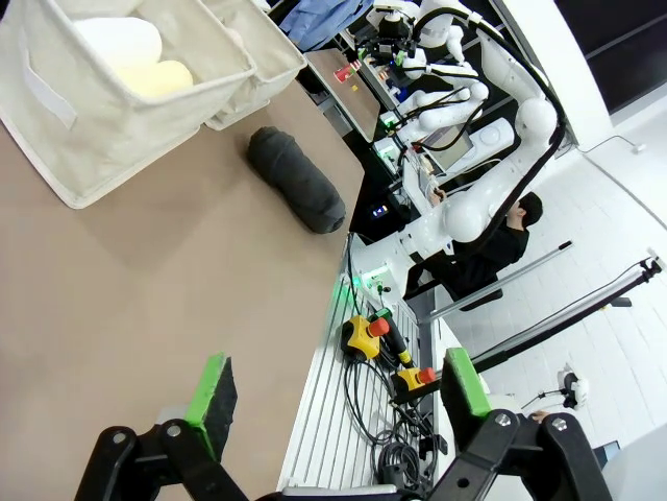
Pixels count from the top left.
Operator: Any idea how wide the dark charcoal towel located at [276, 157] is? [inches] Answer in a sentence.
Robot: To grasp the dark charcoal towel located at [276, 157], the gripper must open about 2.7 in.
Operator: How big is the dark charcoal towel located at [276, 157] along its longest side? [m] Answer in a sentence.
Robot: Physically, the dark charcoal towel located at [276, 157] is about 0.214 m in length.
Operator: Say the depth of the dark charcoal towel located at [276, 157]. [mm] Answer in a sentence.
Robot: The dark charcoal towel located at [276, 157] sits 581 mm from the camera.
